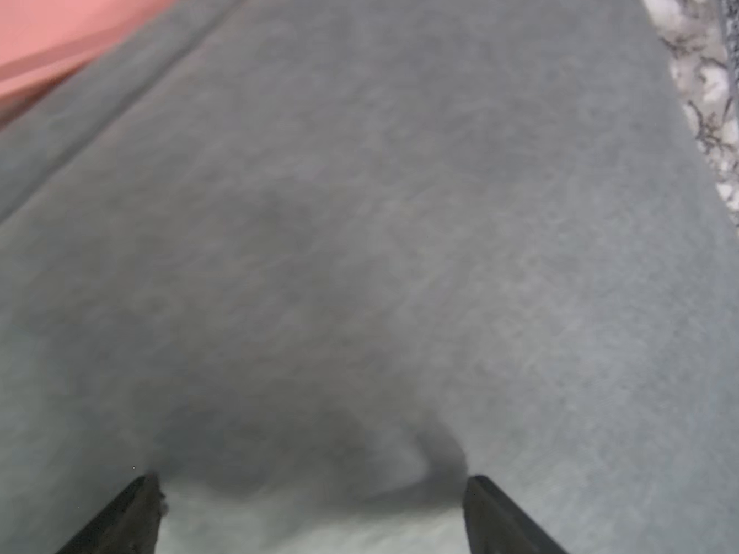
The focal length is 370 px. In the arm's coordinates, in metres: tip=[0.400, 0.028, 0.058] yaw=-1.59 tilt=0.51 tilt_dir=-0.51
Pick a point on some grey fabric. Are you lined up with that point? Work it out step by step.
Grey fabric: pixel (382, 266)
Going straight down, the gripper lands at: (316, 494)
Error right in the image ≈ 0.017 m
Error up in the image ≈ 0.058 m
Image right, in the arm's axes = (cos(yaw), sin(yaw)) = (cos(-1.59), sin(-1.59)) = (-0.019, -1.000)
Image up, in the arm's axes = (-sin(yaw), cos(yaw)) = (1.000, -0.019)
Move = error right × image right + error up × image up = 0.017 × (-0.019, -1.000) + 0.058 × (1.000, -0.019) = (0.058, -0.018) m
Target = tip + move = (0.400, 0.028) + (0.058, -0.018) = (0.458, 0.010) m
Distance to move = √(0.058² + (-0.018)²) = 0.061 m
Lined up (within 0.02 m)? 0.061 ≥ 0.02, so no
